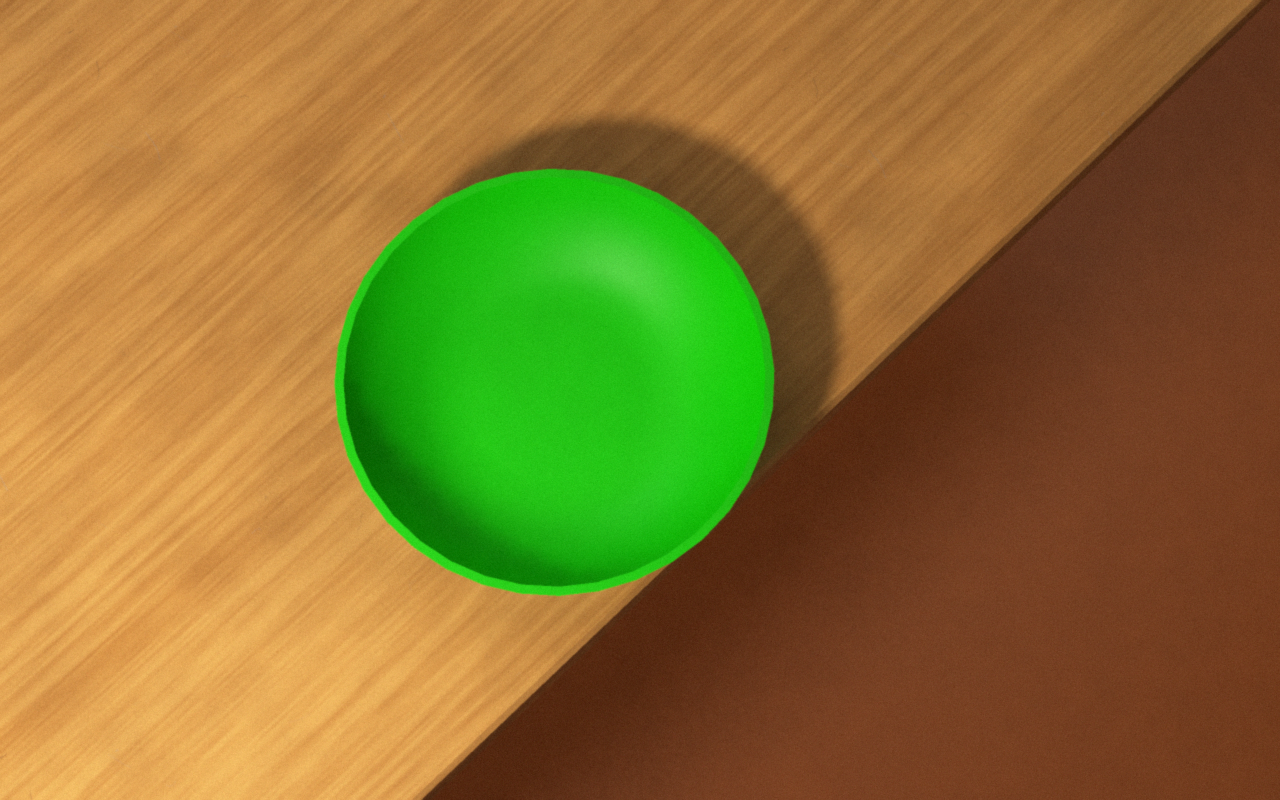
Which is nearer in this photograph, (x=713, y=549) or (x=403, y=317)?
(x=403, y=317)

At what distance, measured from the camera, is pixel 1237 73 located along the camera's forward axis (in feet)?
5.287

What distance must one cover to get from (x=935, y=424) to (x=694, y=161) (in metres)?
0.864

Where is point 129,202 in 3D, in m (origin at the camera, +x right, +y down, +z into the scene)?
(-0.181, -0.070, 0.705)

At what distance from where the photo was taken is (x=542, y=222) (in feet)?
2.255

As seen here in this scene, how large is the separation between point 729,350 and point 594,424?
5.3 cm

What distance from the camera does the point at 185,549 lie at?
67.7 centimetres

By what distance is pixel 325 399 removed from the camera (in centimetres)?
68.9

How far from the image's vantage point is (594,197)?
0.681 m

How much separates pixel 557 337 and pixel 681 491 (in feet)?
0.233

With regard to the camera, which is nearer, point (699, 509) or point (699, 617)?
point (699, 509)

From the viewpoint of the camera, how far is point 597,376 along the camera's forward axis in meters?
0.688

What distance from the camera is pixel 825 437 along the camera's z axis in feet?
5.048

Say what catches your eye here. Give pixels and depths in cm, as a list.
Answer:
- bowl (554, 382): 68.7 cm

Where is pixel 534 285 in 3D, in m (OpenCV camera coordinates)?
(-0.037, -0.040, 0.695)

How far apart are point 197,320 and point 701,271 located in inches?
6.99

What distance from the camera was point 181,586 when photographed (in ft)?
2.211
